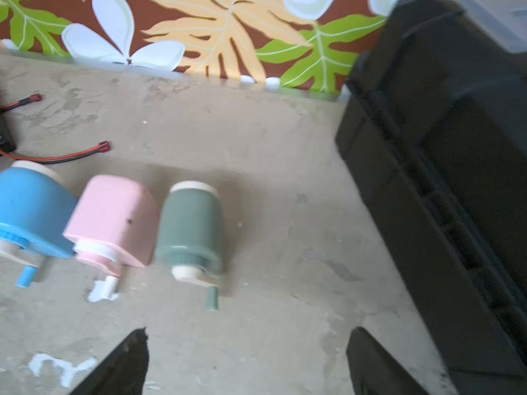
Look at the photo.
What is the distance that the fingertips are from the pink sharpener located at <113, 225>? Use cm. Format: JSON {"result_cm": 16.8}
